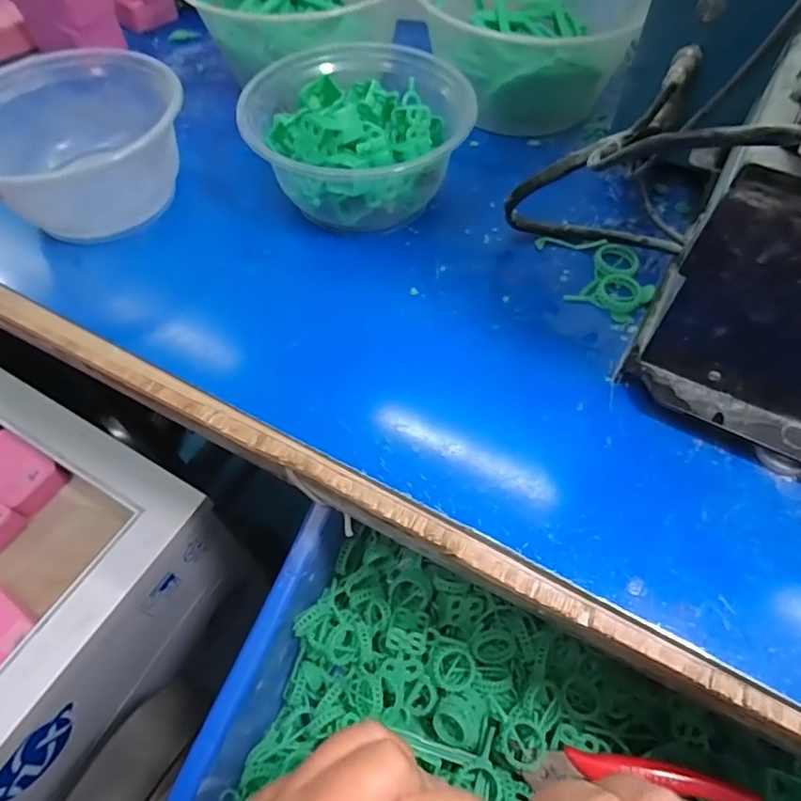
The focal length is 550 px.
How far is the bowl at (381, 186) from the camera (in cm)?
34.3
